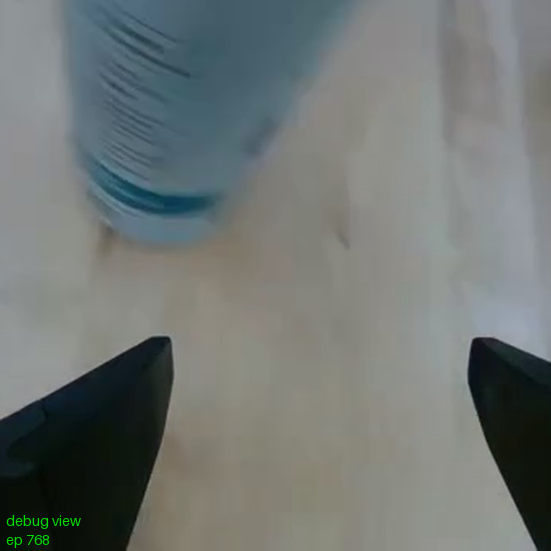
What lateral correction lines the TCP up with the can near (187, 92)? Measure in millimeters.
left by 27

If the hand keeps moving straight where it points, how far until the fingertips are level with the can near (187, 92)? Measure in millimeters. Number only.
10

